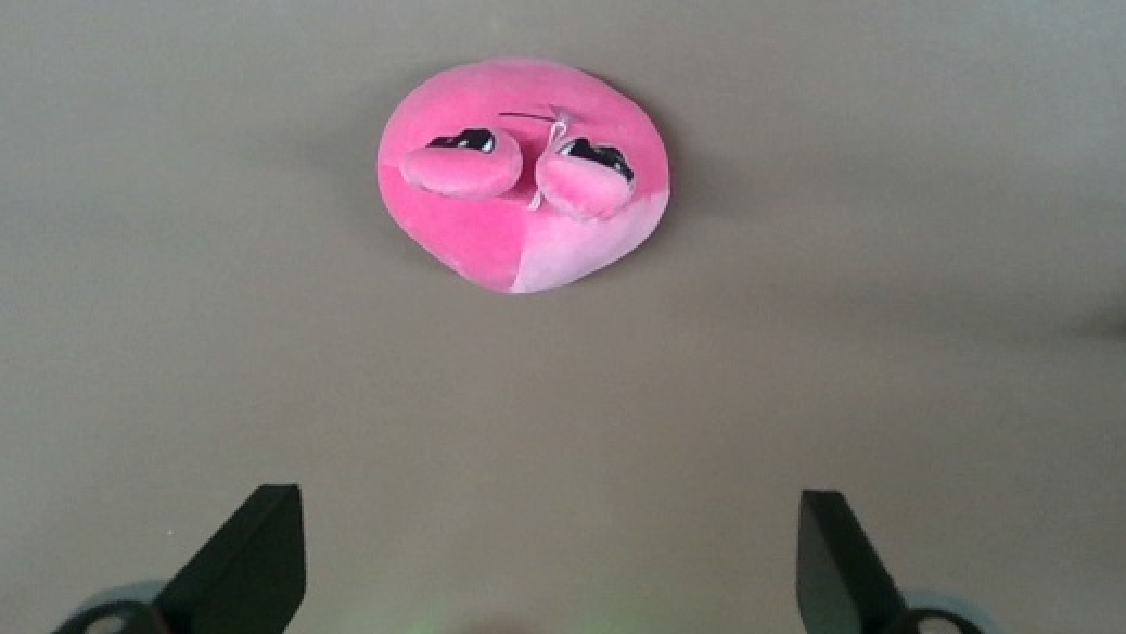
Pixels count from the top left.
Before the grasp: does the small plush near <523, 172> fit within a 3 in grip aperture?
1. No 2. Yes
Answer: 1
